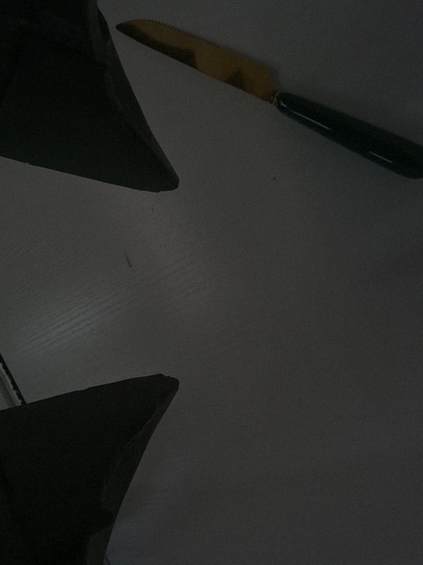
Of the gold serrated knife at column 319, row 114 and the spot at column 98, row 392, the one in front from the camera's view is the spot at column 98, row 392.
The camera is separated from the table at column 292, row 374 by 217mm.
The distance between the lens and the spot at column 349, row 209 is 186mm.
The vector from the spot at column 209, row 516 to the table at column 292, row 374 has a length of 143mm.
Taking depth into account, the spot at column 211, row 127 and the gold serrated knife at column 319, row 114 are 62mm apart.
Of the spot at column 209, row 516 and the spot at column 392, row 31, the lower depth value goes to the spot at column 392, row 31.
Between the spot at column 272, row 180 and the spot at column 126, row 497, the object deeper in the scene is the spot at column 126, row 497.
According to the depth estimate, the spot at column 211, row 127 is 205mm from the camera.
